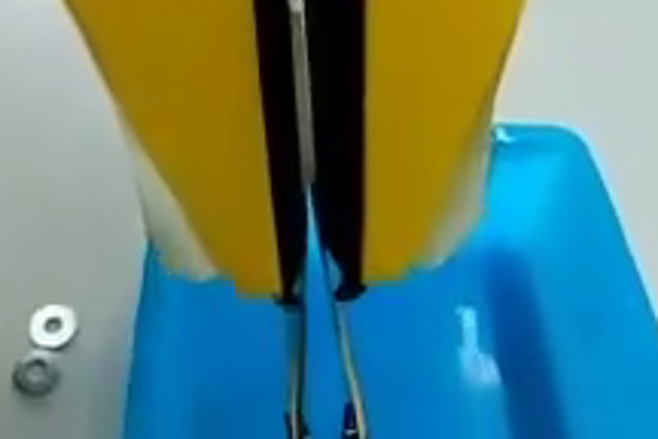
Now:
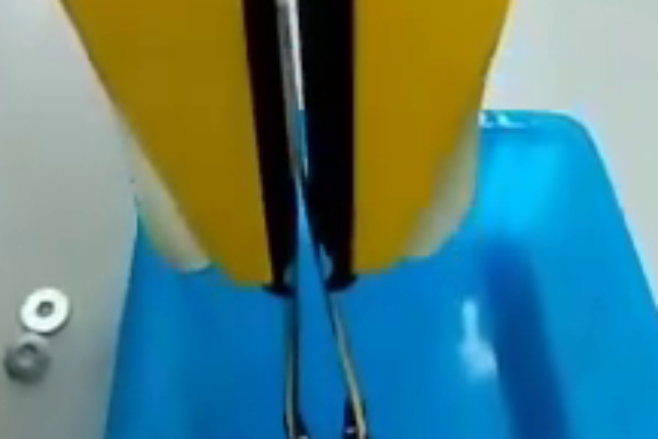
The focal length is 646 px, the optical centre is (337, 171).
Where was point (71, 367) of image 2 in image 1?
[81, 382]
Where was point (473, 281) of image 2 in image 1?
[475, 293]
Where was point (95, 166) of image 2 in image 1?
[98, 182]
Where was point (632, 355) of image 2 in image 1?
[631, 363]
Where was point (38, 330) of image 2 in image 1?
[46, 346]
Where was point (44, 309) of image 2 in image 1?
[52, 325]
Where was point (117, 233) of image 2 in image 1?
[126, 249]
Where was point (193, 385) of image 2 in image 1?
[202, 399]
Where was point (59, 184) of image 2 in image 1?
[62, 201]
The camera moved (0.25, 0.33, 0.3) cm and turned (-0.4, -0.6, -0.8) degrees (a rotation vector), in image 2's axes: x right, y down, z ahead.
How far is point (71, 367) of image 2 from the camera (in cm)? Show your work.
Same point in image 1: (81, 382)
Lens distortion: too large to triangulate
Estimated depth ~ 17.4 cm
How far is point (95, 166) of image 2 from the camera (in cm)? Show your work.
Same point in image 1: (98, 182)
Lens distortion: too large to triangulate
Estimated depth ~ 23.0 cm
